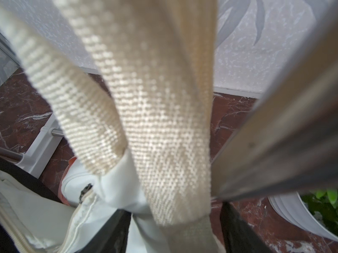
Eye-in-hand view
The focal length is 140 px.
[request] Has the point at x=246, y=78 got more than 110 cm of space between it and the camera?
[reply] no
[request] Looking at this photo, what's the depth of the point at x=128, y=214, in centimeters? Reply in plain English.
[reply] Seen from the camera, the point at x=128, y=214 lies at a depth of 8.6 cm.
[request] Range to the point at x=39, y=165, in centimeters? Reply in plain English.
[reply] Looking through the camera, the point at x=39, y=165 is about 34.9 cm away.
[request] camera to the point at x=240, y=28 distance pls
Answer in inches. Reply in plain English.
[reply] The range from the camera to the point at x=240, y=28 is 12.8 in.
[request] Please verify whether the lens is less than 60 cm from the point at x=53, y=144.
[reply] yes
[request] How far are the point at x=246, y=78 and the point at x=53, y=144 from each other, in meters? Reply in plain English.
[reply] Measured in 3D, the distance from the point at x=246, y=78 to the point at x=53, y=144 is 0.565 m.
